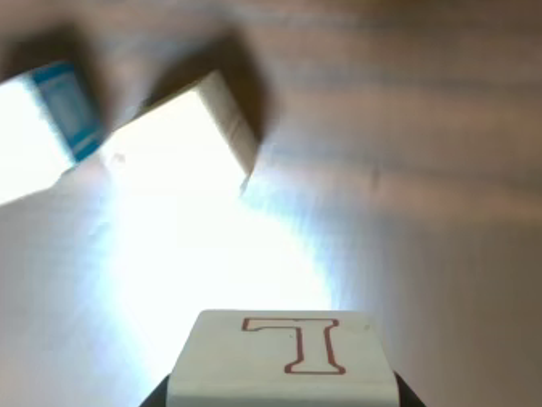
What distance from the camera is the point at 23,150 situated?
0.156 metres

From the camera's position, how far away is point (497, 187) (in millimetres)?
177

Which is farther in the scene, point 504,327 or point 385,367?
point 504,327

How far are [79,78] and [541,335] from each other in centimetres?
19.4

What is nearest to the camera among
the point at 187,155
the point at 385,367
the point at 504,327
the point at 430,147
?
the point at 385,367

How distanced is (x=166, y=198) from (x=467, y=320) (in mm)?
123

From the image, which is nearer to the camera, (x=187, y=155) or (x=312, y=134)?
(x=187, y=155)

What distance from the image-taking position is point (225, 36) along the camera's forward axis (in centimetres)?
16.7

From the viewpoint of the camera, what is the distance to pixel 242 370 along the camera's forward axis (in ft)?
0.251

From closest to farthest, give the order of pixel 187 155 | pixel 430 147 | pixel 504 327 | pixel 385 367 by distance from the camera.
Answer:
pixel 385 367 → pixel 187 155 → pixel 430 147 → pixel 504 327

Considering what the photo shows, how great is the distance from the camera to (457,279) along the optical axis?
19.2 centimetres

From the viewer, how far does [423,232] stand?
0.186 metres

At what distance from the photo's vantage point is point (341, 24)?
16.2 cm

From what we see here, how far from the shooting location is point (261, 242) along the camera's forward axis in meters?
0.194

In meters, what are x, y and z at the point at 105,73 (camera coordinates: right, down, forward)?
(-0.055, -0.043, 0.175)

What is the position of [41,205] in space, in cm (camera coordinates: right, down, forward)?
(-8.7, 0.1, 19.7)

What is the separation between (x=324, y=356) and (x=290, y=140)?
0.348 feet

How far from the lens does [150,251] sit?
201 millimetres

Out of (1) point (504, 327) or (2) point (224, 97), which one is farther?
(1) point (504, 327)

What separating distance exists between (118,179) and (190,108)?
5.7 cm

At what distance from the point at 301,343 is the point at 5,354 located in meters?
0.193

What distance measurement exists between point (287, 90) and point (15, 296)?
0.464ft

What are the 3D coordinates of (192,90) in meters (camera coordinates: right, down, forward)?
(-0.022, -0.031, 0.146)
